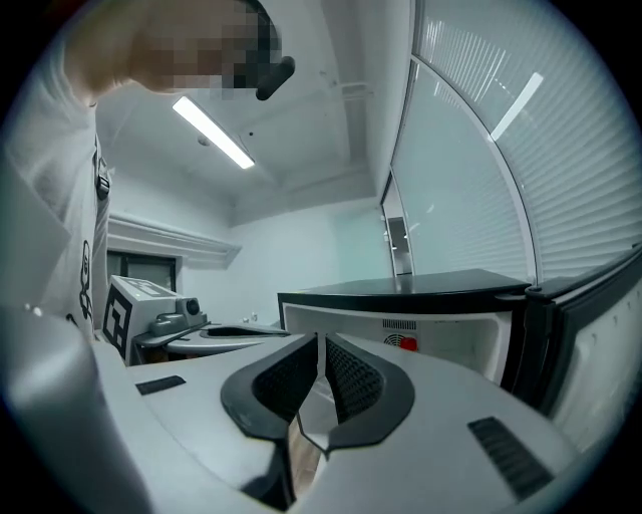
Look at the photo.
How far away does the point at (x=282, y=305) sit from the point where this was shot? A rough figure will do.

14 in

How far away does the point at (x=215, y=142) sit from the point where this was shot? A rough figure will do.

49 in

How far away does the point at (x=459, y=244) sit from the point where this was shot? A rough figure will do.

24 in

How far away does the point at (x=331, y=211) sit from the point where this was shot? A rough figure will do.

102 in

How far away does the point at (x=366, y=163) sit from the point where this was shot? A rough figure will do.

101 in

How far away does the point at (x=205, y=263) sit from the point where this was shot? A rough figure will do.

96 in

